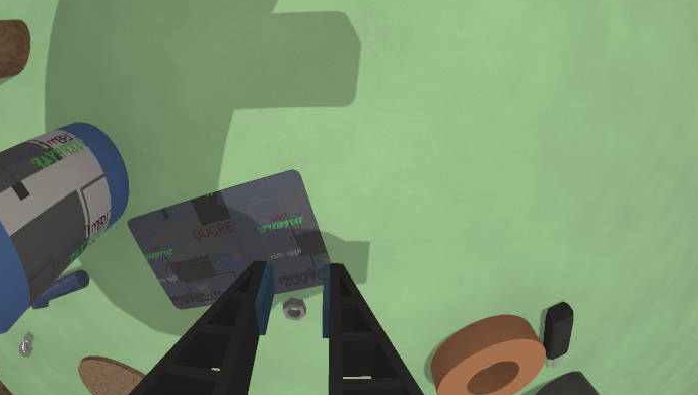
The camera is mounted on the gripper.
So how far away from us is the card at pixel 232,238 in this picture? Roughly is fine. Reply in plain English.
=> Looks like 13 centimeters.
What's the depth to the bottle at pixel 5,235? Roughly is fine. Reply in plain English.
=> 5 centimeters.
Looking at this photo, is pixel 313,49 farther from the camera than the nut at pixel 294,313? Return a boolean.
=> False
